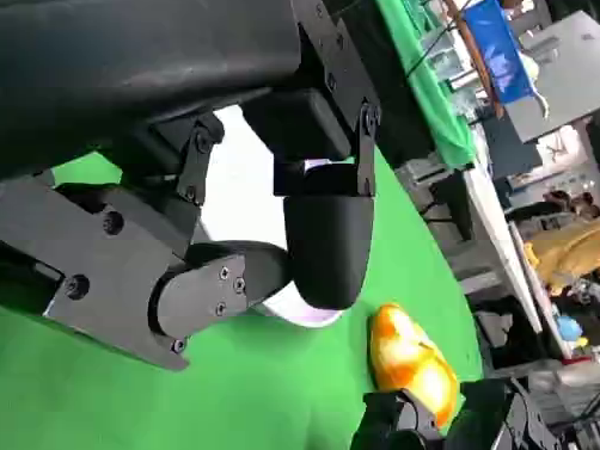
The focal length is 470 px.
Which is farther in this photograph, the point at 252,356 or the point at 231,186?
the point at 231,186

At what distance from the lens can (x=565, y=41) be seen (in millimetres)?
1448

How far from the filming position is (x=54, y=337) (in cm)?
16.6

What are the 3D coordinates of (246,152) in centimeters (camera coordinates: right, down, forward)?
(-3.7, -5.2, 33.1)

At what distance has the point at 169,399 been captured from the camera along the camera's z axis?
0.653 ft

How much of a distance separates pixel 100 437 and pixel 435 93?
36.50 inches

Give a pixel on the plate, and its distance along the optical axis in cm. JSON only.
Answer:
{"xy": [233, 202], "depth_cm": 29.3}

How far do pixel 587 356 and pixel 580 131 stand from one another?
3333 mm

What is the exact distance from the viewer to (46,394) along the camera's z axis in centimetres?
15.7

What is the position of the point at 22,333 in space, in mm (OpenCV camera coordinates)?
(-91, 36, 157)

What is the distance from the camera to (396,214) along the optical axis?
24.68 inches

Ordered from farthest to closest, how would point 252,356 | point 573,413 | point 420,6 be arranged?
point 573,413 → point 420,6 → point 252,356

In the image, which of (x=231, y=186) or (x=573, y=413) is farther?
(x=573, y=413)

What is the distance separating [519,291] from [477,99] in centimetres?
58.2

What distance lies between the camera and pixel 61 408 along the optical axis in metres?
0.160

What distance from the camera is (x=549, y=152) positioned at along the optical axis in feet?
16.723

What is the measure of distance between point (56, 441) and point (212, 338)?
3.53 inches

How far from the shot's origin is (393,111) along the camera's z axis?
38.99 inches
